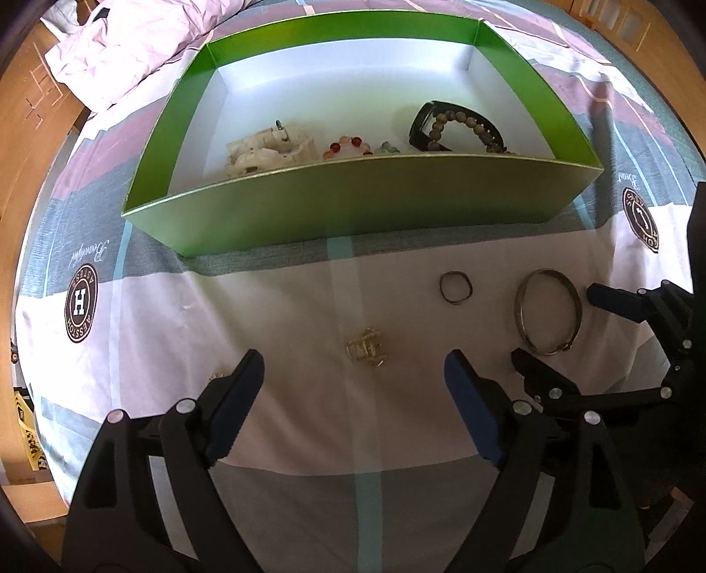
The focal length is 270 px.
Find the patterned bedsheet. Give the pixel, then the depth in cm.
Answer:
(309,441), 13.5 cm

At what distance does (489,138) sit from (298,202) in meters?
0.137

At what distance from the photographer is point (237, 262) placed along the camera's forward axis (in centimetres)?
16.8

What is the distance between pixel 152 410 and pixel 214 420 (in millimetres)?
138

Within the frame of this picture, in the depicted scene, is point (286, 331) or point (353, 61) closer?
point (286, 331)

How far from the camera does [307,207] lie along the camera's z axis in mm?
130

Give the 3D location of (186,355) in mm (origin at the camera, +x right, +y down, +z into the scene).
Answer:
(-111, 51, 152)

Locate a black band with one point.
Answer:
[419, 124]

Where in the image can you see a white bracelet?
(265, 150)

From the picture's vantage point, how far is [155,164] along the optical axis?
0.422 feet

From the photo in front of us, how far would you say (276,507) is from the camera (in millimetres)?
122

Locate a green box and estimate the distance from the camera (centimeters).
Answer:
[353, 199], 12.7 centimeters

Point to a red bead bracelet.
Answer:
[347,148]

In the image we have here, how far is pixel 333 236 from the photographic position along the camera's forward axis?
167 millimetres

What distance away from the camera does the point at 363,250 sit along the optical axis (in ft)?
0.540

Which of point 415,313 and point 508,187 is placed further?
point 415,313

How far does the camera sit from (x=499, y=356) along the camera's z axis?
0.470 feet

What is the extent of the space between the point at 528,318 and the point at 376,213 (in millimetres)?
118

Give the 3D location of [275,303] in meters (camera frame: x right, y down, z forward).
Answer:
(-0.046, 0.014, 0.159)

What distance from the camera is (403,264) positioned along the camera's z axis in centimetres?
16.1

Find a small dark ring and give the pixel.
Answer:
[456, 288]

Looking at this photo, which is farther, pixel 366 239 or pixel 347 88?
pixel 347 88

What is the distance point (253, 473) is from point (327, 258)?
146 millimetres
